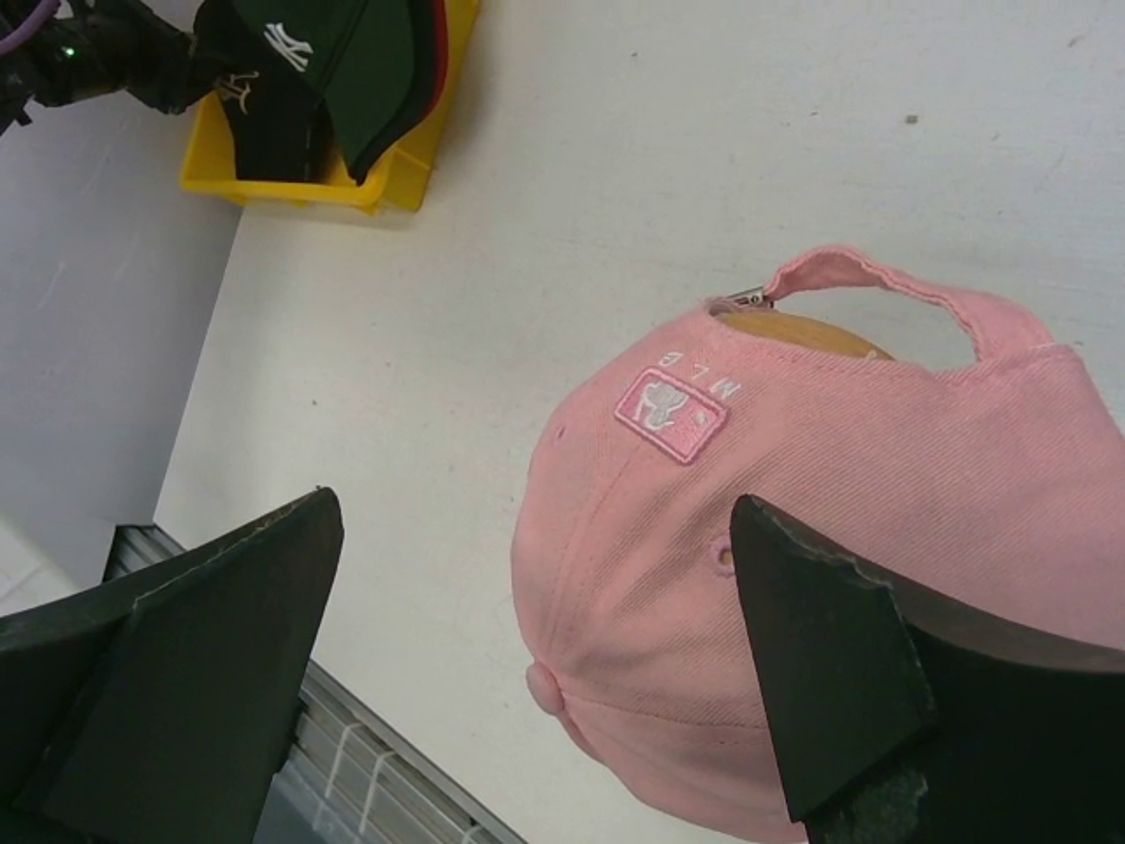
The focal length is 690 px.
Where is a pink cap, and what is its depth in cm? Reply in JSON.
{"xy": [974, 479], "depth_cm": 14.5}
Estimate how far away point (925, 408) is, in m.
0.150
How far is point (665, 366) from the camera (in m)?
0.179
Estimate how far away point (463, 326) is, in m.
0.554
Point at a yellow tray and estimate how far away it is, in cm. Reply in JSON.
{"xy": [399, 176], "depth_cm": 57.6}
